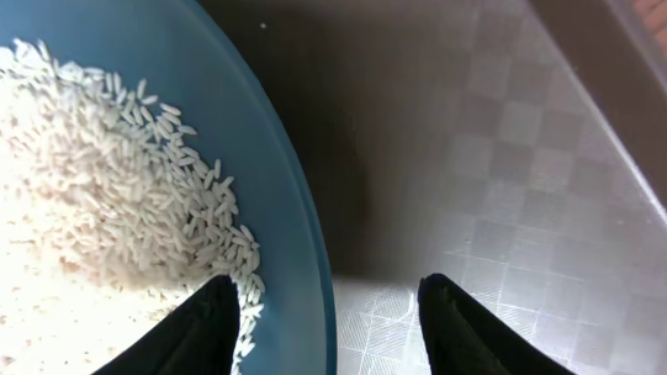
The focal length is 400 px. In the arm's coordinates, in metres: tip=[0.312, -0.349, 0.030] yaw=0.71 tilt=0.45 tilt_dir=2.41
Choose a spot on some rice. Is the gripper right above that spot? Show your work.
Rice: at (63, 189)
Where the gripper would land: (328, 258)
Error right in the image: about -0.085 m
Error up in the image: about 0.022 m
Image right, in the arm's axes = (cos(yaw), sin(yaw)) = (cos(0.71), sin(0.71)) = (0.758, 0.652)
Image up, in the arm's axes = (-sin(yaw), cos(yaw)) = (-0.652, 0.758)
Move = error right * image right + error up * image up = -0.085 * (0.758, 0.652) + 0.022 * (-0.652, 0.758) = (-0.079, -0.039) m
New position = tip + move = (0.312, -0.349) + (-0.079, -0.039) = (0.233, -0.388) m
Distance to move = sqrt((-0.079)^2 + (-0.039)^2) = 0.088 m
Lined up (within 0.02 m)? 0.088 >= 0.02, so no
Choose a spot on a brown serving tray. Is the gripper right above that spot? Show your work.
Brown serving tray: at (507, 178)
Where the gripper would land: (328, 258)
Error right in the image: about 0.055 m
Error up in the image: about 0.027 m
Image right, in the arm's axes = (cos(yaw), sin(yaw)) = (cos(0.71), sin(0.71)) = (0.758, 0.652)
Image up, in the arm's axes = (-sin(yaw), cos(yaw)) = (-0.652, 0.758)
Move = error right * image right + error up * image up = 0.055 * (0.758, 0.652) + 0.027 * (-0.652, 0.758) = (0.024, 0.056) m
New position = tip + move = (0.312, -0.349) + (0.024, 0.056) = (0.336, -0.293) m
Distance to move = sqrt(0.024^2 + 0.056^2) = 0.061 m
Lined up (within 0.02 m)? 0.061 >= 0.02, so no
